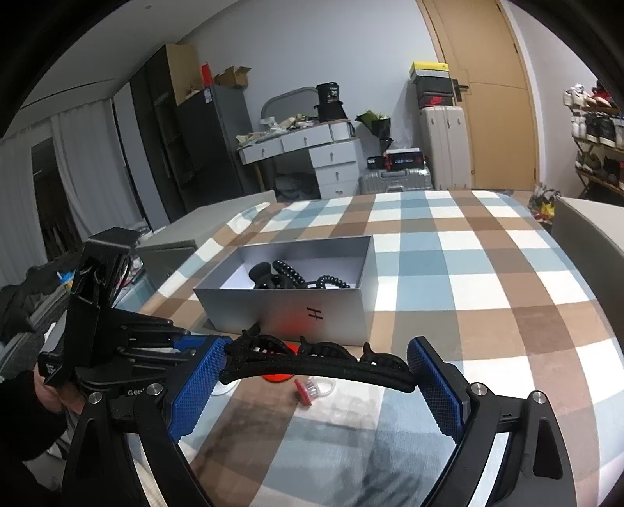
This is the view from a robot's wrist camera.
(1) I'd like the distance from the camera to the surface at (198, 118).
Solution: 64.9 in
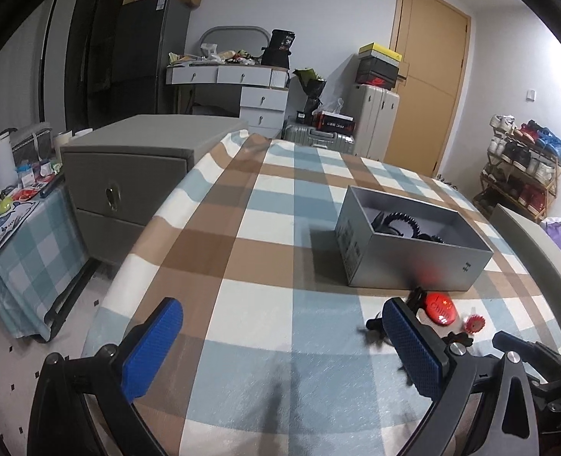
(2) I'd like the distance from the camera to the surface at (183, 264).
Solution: 8.3 in
